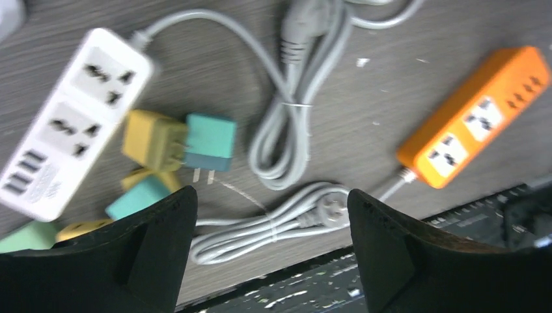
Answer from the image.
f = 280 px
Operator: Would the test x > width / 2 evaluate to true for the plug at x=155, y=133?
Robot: No.
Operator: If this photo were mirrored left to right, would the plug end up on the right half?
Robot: Yes.
